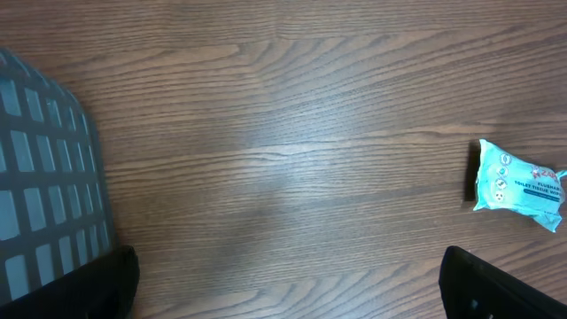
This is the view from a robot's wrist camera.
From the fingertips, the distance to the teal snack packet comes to 36.9cm.
